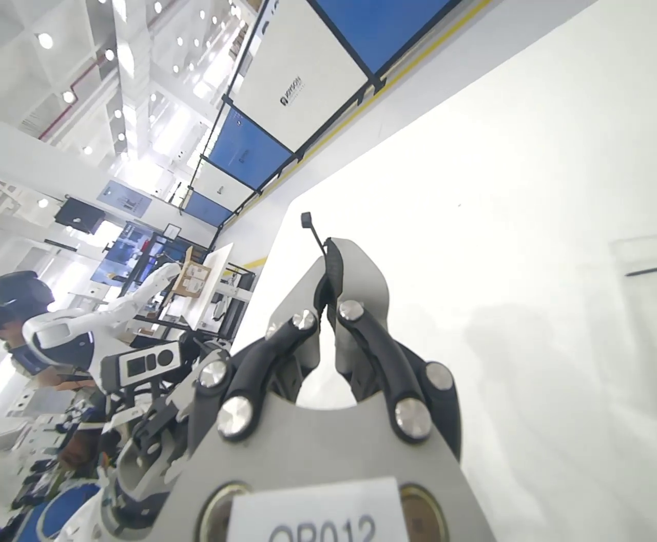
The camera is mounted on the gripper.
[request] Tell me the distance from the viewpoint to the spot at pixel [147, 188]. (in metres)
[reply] 4.330 m
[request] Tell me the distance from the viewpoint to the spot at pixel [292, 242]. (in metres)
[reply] 0.604 m
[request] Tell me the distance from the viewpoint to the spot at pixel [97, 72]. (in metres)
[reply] 3.353 m
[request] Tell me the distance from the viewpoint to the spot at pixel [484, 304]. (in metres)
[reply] 0.216 m
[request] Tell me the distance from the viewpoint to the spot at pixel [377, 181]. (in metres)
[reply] 0.440 m
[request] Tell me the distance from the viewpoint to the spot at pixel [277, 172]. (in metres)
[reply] 3.399 m
